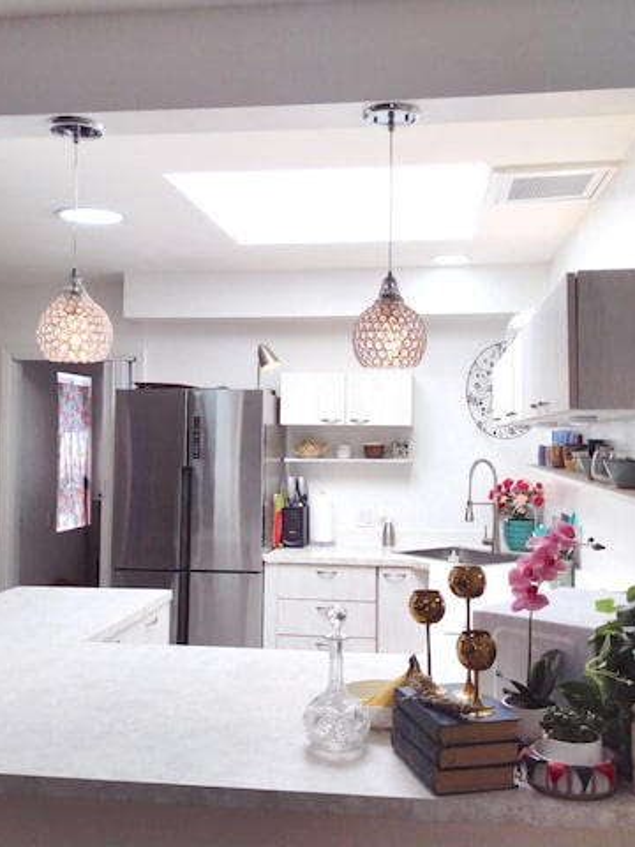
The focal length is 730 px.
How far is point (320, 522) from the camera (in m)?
4.730
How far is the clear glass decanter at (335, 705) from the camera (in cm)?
154.0
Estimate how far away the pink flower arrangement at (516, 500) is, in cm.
457.0
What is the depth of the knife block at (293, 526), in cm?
458.6
